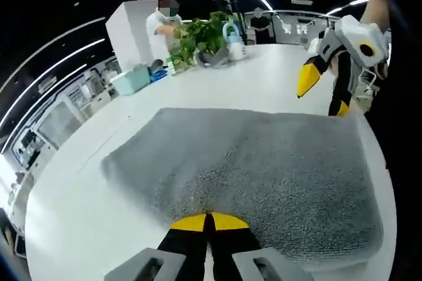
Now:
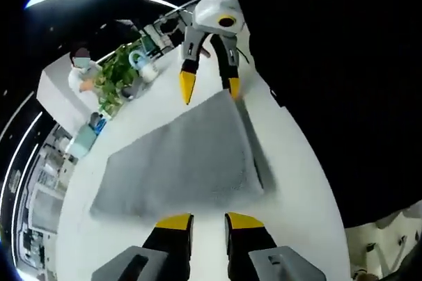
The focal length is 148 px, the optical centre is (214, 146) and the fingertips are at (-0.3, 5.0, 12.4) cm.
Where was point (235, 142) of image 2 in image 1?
[350, 181]
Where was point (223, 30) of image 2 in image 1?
[358, 54]
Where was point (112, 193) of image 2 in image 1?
[146, 153]
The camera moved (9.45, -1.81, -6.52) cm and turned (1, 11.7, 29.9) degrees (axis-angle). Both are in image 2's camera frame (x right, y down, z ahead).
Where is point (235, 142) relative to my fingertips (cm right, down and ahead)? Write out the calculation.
Match in image 1: (350, 181)
Lens distortion: too large to triangulate
Depth by eye ≈ 18.1 cm
Right of the camera = (x - centre x) * depth / focal length = (235 - 214) * 18.1 / 148 = 2.6 cm
Down from the camera = (y - centre y) * depth / focal length = (142 - 146) * 18.1 / 148 = -0.5 cm
Offset = (right, down, depth) - fingertips = (2.6, -0.5, 18.1) - (-0.3, 5.0, 12.4) = (2.9, -5.5, 5.7) cm
Between the fingers? no
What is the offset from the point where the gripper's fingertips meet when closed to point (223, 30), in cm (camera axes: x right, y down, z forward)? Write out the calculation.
Match in image 1: (358, 54)
Lens distortion: too large to triangulate
Depth by eye ≈ 19.4 cm
Right of the camera ≈ 1.5 cm
Down from the camera ≈ -19.9 cm
Offset = (right, down, depth) - fingertips = (1.5, -19.9, 19.4) - (-0.3, 5.0, 12.4) = (1.8, -24.9, 7.0) cm
Between the fingers? no
